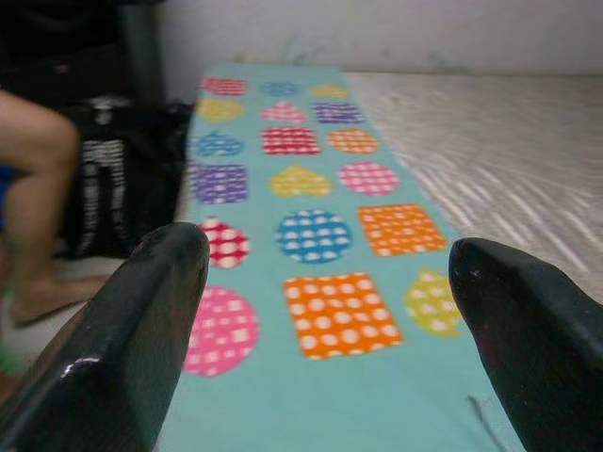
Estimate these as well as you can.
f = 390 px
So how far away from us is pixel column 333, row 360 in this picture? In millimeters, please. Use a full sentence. The camera is separated from pixel column 333, row 360 by 474mm.
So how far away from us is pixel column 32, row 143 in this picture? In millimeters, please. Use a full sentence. The camera is separated from pixel column 32, row 143 by 813mm.
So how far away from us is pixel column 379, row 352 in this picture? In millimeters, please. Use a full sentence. The camera is separated from pixel column 379, row 352 by 485mm.
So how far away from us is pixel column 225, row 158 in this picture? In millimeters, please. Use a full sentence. The camera is separated from pixel column 225, row 158 by 853mm.
